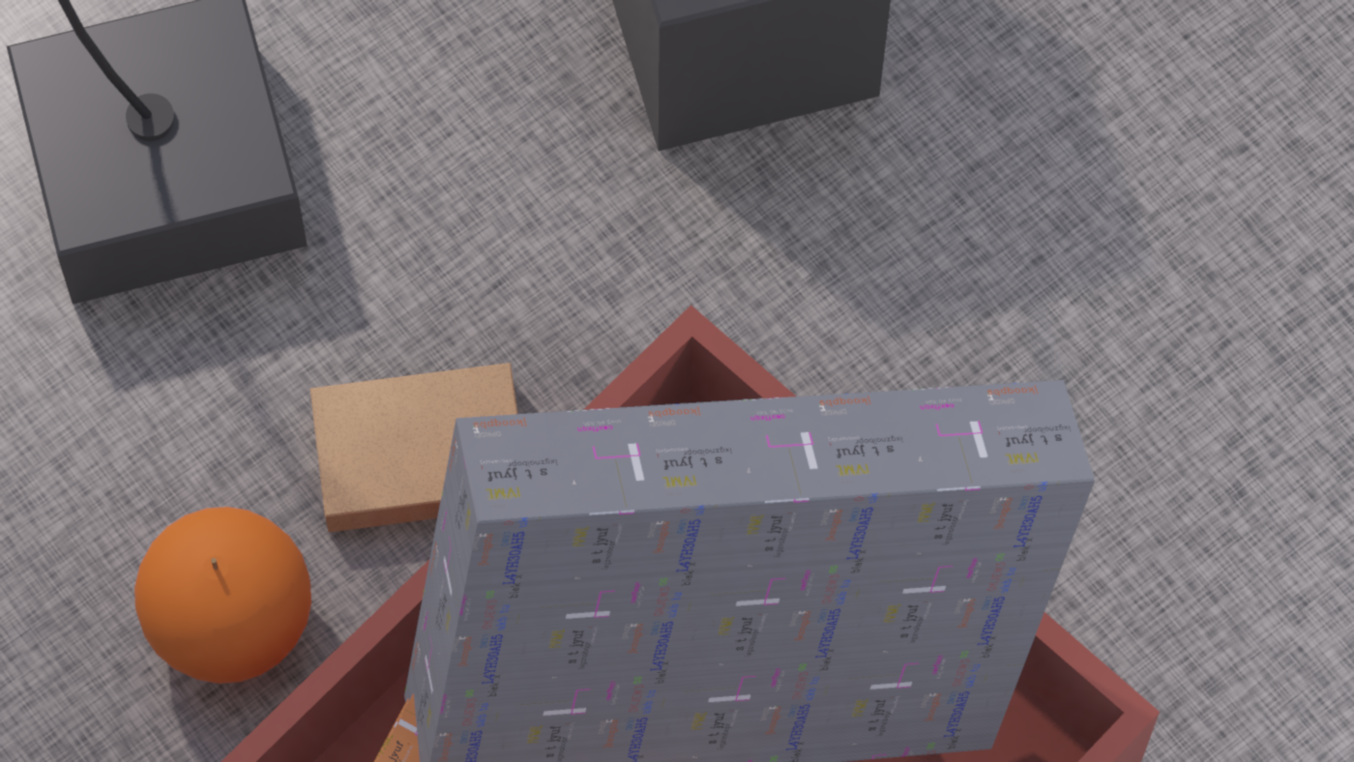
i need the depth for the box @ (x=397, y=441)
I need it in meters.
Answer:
2.08
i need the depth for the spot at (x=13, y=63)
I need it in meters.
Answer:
2.12
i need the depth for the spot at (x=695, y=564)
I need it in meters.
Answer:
1.82
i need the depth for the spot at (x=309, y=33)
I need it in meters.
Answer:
2.19
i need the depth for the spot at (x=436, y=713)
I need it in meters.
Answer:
1.88
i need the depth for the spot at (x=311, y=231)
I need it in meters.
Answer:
2.15
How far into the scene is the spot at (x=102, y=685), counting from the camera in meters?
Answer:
2.06
